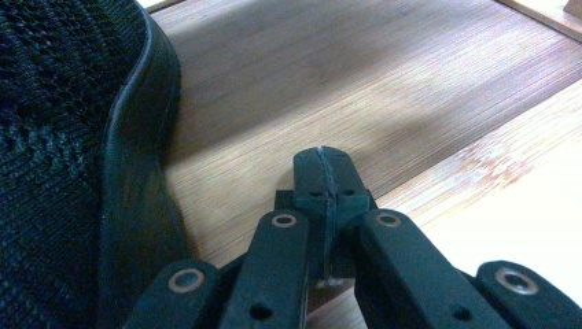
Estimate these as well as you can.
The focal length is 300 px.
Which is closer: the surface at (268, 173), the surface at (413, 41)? The surface at (268, 173).
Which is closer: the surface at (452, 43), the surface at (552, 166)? The surface at (552, 166).
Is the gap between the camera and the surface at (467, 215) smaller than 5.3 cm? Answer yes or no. No.
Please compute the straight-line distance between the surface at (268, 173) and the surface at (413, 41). Approximately 10.9 cm.
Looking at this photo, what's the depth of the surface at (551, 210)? Approximately 10.2 cm.
